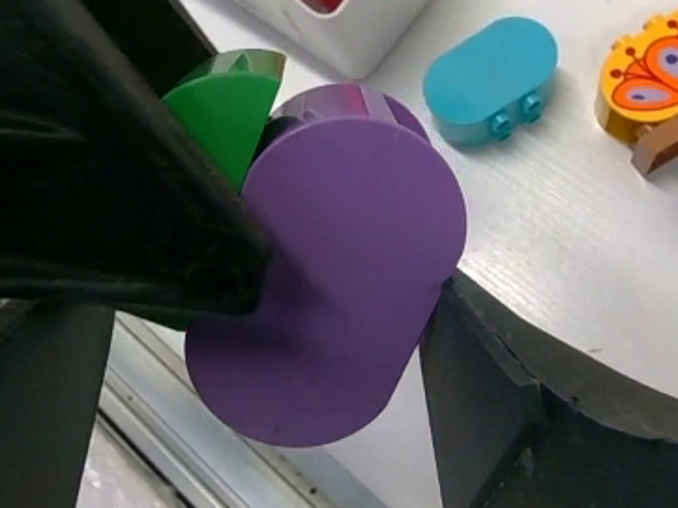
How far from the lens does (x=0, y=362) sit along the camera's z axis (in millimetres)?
93

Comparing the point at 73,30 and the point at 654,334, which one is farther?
the point at 654,334

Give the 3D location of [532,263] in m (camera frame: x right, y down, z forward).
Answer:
(0.087, 0.004, 0.341)

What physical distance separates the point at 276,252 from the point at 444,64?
0.238 metres

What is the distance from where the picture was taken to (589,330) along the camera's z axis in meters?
0.330

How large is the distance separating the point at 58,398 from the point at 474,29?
308 mm

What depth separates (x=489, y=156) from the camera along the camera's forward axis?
1.162 ft

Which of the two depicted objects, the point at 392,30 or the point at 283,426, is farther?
the point at 392,30

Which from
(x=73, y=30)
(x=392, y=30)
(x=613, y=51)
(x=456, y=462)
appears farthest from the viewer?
(x=392, y=30)

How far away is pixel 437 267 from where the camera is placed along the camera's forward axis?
0.412 feet

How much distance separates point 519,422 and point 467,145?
28.3 centimetres

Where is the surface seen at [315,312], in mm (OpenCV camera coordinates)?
(-4, 10, 127)

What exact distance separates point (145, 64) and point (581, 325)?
0.244m

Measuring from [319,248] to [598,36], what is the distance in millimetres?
284

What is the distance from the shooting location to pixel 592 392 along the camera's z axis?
83 mm

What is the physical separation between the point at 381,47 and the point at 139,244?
0.283m

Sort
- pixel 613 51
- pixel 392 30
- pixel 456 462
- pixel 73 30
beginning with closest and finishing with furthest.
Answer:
pixel 73 30
pixel 456 462
pixel 613 51
pixel 392 30

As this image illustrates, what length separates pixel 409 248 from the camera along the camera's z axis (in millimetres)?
124

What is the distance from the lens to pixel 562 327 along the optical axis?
1.092 feet

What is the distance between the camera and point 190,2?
41.4 centimetres

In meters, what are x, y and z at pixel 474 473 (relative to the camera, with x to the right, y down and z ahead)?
(0.019, 0.030, 0.108)

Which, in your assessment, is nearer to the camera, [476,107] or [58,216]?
[58,216]

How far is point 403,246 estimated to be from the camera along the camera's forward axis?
12.3 cm
